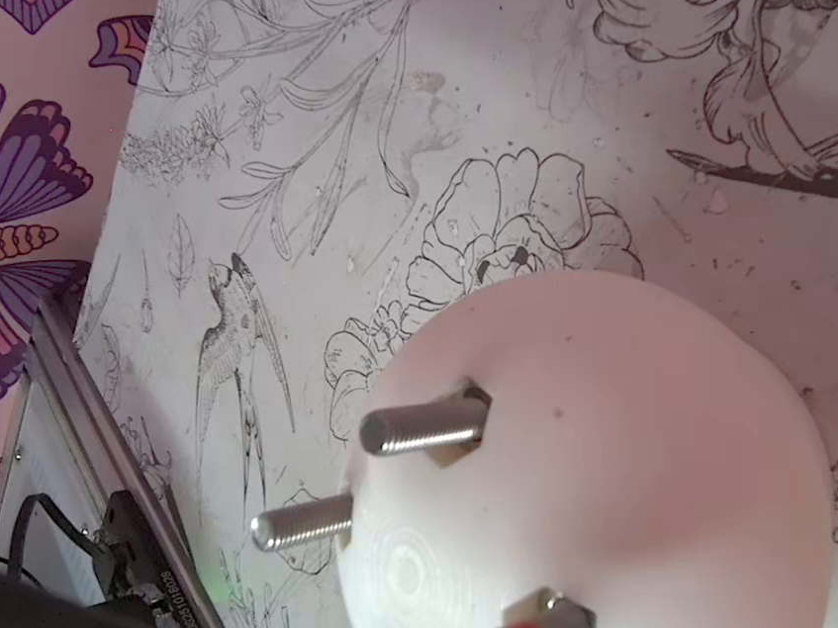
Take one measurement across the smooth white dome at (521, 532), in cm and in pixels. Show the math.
Actual size ~ 10.9 cm
Edges: (297, 504), (830, 572)
Size in pixels = sqrt((830 - 297)**2 + (572 - 504)**2) = 537 px
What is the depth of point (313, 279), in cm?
34.0
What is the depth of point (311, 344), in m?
0.341
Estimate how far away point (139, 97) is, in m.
0.469
